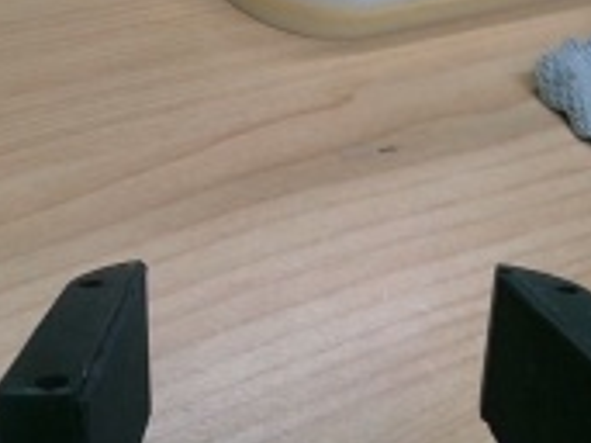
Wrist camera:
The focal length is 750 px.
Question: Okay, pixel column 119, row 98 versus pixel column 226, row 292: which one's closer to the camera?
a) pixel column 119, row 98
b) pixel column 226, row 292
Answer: b

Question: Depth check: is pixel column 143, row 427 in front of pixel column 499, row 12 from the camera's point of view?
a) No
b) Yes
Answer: b

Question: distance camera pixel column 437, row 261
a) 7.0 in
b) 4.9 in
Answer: a

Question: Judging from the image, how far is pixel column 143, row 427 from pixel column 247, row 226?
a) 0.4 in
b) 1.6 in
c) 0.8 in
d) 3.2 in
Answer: d

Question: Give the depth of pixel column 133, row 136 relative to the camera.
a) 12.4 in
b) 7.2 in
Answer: b

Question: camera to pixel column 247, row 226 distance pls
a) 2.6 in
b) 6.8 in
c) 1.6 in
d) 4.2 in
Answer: b

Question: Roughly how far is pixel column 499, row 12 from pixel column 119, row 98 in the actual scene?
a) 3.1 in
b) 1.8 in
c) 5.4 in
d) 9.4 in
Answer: c

